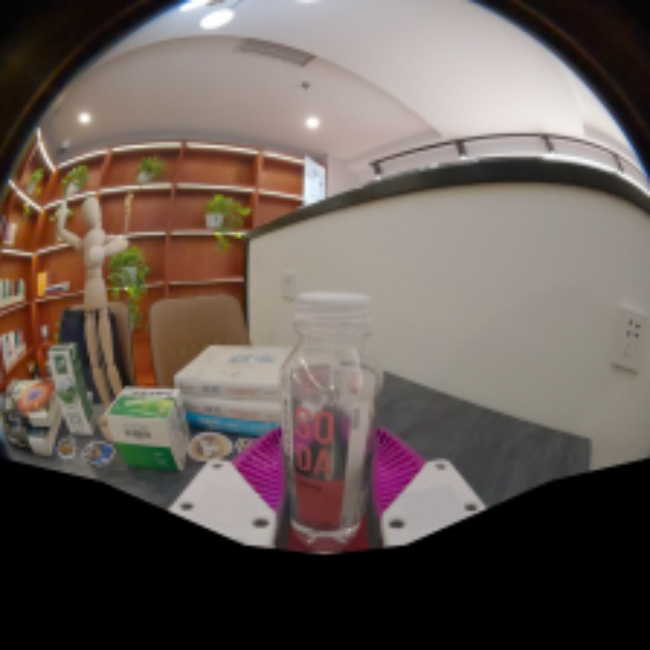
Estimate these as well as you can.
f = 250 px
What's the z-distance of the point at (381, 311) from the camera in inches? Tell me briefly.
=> It's about 22 inches away.
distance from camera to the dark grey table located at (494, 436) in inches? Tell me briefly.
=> I'd estimate 11 inches.
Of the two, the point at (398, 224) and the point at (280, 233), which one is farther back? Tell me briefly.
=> The point at (280, 233), it's more distant.
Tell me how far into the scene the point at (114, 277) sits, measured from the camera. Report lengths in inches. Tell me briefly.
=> The camera is 59 inches from the point at (114, 277).
